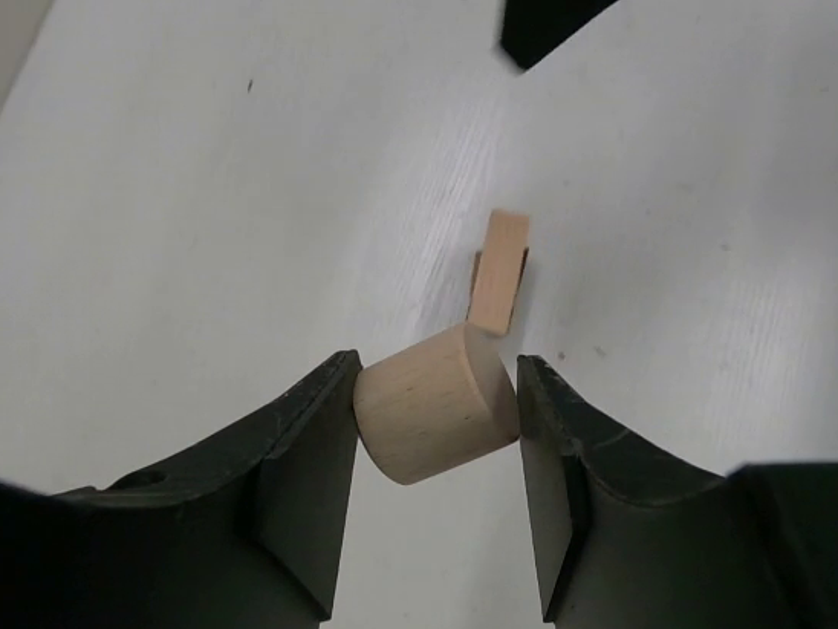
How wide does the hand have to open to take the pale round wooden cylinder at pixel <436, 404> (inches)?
Best guess: 1.5 inches.
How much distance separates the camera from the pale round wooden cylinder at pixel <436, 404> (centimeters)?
Its depth is about 12.9 centimeters.
